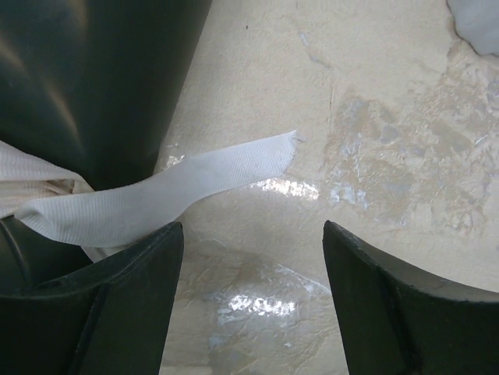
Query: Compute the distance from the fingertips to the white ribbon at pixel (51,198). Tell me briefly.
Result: 0.086 m, roughly.
